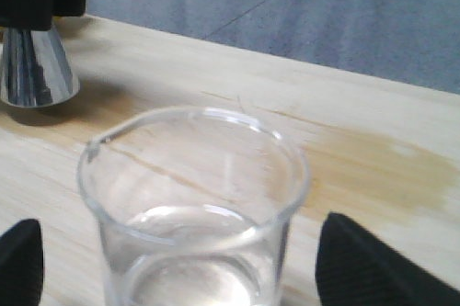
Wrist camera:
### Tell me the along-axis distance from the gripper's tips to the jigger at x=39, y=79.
114 mm

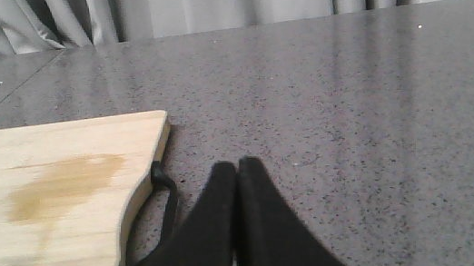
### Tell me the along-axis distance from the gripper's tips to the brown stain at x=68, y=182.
162 mm

